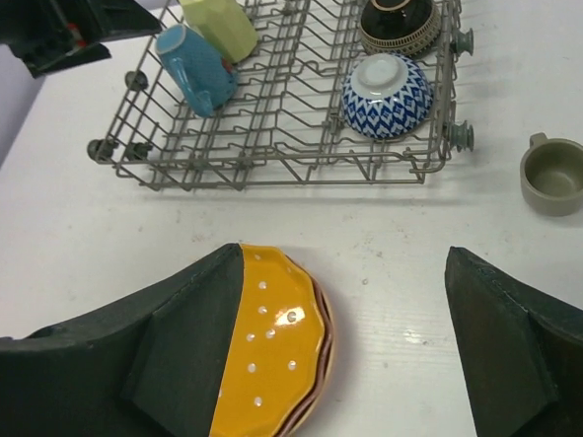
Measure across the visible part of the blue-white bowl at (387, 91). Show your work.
Actual size ≈ 9.8 cm
Edge pixels: (387, 53), (387, 137)
Apparent size = 137 − 53 = 84 px
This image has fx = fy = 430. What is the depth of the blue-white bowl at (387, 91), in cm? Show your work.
Distance from the camera = focal length × actual size ÷ apparent size = 430 × 9.8 ÷ 84 = 50.2 cm
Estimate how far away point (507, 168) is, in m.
0.467
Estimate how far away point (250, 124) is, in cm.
61.4
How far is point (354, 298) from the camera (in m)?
0.456
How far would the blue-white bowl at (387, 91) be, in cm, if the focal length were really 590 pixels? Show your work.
Distance from the camera = focal length × actual size ÷ apparent size = 590 × 9.8 ÷ 84 = 68.8 cm
